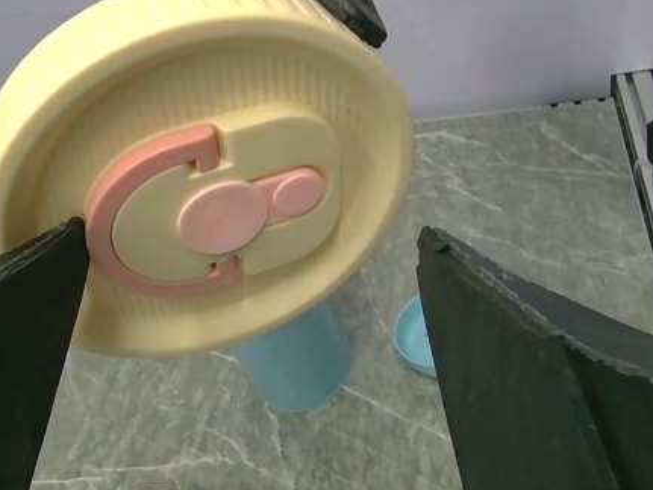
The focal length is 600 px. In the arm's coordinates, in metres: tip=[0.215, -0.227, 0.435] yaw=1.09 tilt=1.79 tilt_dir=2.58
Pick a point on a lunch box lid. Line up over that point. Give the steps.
Lunch box lid: pixel (202, 226)
Where the gripper would land: (251, 239)
Gap right in the picture ≈ -0.011 m
Gap up in the picture ≈ 0.002 m
Picture right, in the arm's axes = (cos(yaw), sin(yaw)) = (cos(1.09), sin(1.09)) = (0.462, 0.887)
Picture up, in the arm's axes = (-sin(yaw), cos(yaw)) = (-0.887, 0.462)
Move = gap right * picture right + gap up * picture up = -0.011 * (0.462, 0.887) + 0.002 * (-0.887, 0.462) = (-0.007, -0.009) m
New position = tip + move = (0.215, -0.227) + (-0.007, -0.009) = (0.208, -0.236) m
Distance to move = sqrt((-0.007)^2 + (-0.009)^2) = 0.011 m
Lined up before the move (within 0.02 m)? 0.011 < 0.02, so yes
